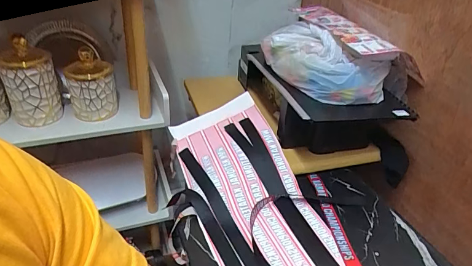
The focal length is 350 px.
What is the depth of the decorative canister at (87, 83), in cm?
84.8
